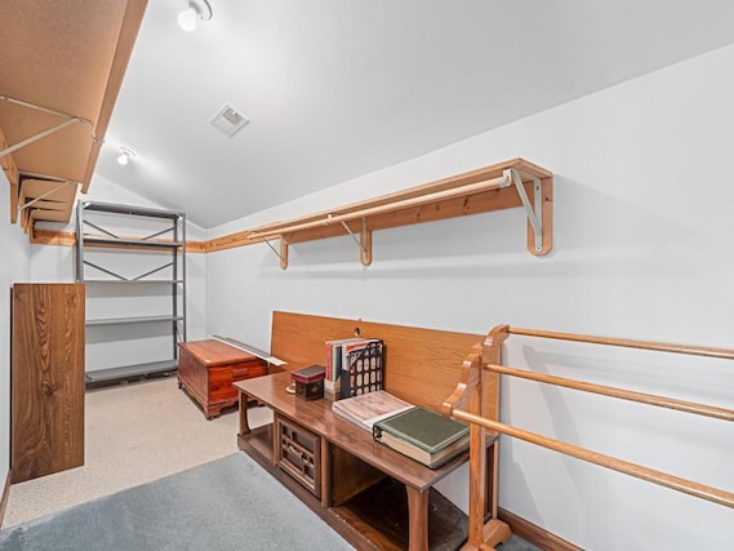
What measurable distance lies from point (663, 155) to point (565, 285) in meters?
0.54

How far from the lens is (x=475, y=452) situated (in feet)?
4.30

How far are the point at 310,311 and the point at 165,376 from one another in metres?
2.52

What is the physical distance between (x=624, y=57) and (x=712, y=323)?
3.04 ft

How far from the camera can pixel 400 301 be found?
6.83ft

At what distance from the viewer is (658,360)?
1.25m

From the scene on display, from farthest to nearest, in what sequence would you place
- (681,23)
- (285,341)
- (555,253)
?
(285,341)
(555,253)
(681,23)

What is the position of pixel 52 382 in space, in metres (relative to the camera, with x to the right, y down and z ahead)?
(-1.89, 0.64, 2.07)

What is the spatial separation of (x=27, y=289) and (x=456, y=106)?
2557mm

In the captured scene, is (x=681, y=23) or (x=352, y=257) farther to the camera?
(x=352, y=257)

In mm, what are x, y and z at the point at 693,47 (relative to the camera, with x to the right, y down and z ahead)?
(1034, -725, 1150)

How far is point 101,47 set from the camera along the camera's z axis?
1.00m

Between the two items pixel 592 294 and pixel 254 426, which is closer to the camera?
pixel 592 294

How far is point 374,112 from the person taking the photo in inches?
72.5

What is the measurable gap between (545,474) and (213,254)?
4.24 meters

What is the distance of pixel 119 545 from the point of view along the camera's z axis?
59.7 inches

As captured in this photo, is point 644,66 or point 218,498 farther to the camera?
point 218,498

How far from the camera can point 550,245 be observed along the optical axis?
1.48 meters

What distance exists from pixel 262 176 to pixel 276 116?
2.56ft

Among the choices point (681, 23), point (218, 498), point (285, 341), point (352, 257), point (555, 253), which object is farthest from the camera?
point (285, 341)

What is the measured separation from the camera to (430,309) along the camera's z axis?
1.92 m

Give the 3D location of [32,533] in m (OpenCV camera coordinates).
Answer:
(-1.52, 1.17, 1.57)

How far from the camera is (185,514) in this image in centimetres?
172
